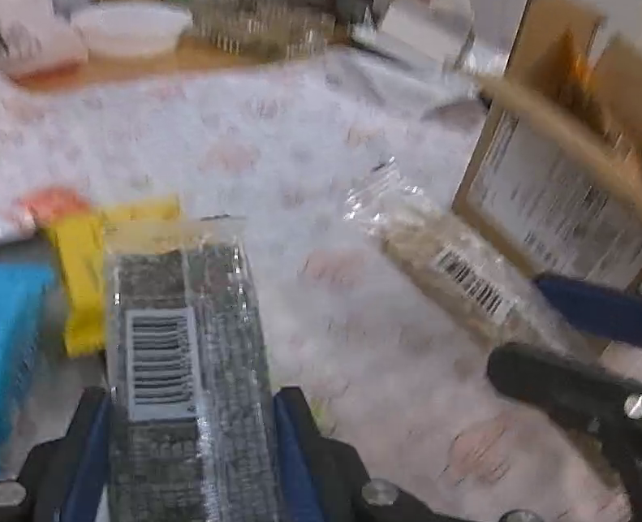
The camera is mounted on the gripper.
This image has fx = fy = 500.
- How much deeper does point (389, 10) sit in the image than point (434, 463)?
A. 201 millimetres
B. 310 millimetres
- B
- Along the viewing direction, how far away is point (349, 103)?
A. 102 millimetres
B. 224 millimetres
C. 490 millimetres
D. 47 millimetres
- C
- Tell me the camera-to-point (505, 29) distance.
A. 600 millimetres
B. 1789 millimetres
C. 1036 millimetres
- B
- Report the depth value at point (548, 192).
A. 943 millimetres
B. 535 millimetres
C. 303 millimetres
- C
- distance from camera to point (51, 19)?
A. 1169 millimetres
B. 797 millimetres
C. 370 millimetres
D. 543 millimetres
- C
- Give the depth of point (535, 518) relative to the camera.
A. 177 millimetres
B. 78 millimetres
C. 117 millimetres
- B
